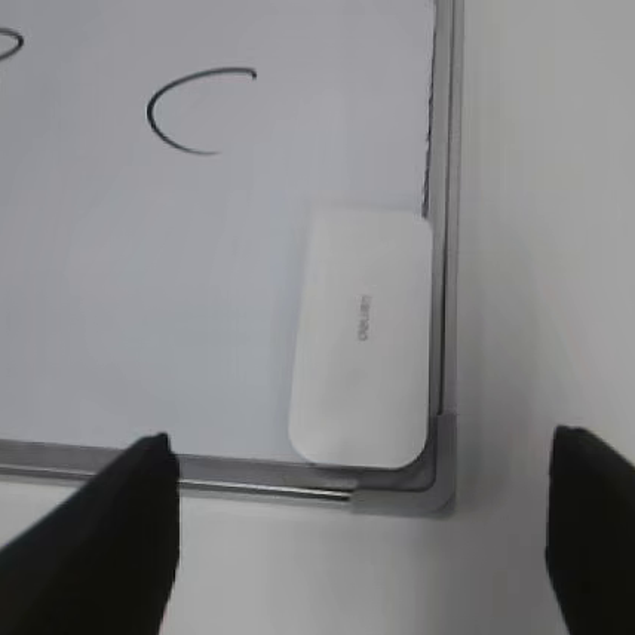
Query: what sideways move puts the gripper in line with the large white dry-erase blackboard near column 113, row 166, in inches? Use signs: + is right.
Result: -5
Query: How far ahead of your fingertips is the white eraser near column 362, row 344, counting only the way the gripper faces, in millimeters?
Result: 195
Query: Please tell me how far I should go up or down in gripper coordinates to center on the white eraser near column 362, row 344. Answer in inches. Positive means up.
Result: -3
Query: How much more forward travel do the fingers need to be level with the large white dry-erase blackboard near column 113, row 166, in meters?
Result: 0.31
